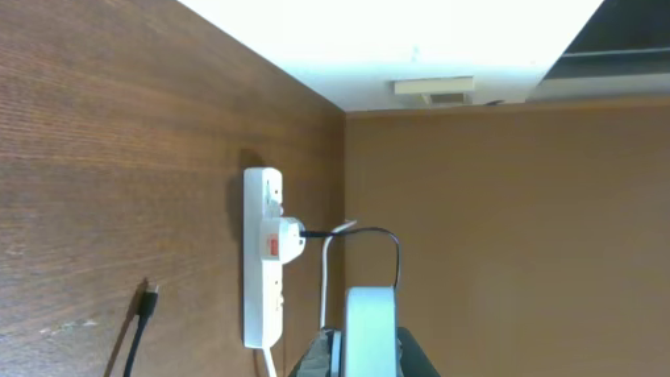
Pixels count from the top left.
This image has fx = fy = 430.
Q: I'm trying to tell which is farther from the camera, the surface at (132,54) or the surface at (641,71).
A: The surface at (641,71).
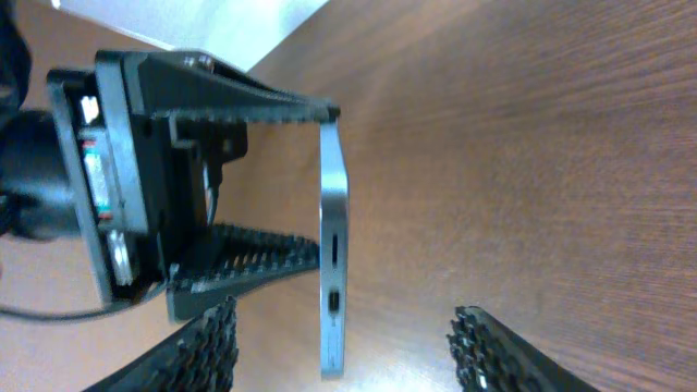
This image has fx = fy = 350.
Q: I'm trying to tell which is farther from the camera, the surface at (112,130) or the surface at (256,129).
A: The surface at (256,129).
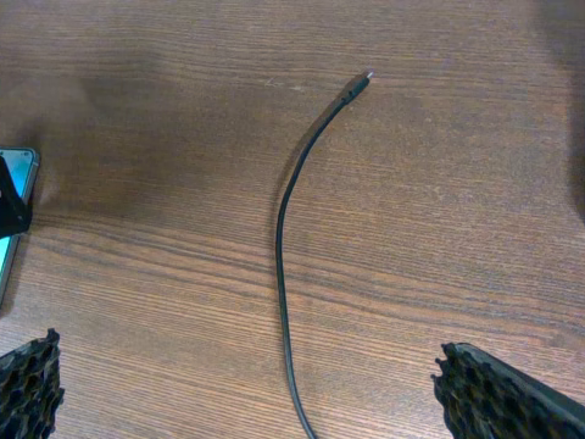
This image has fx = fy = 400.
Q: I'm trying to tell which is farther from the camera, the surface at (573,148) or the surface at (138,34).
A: The surface at (138,34).
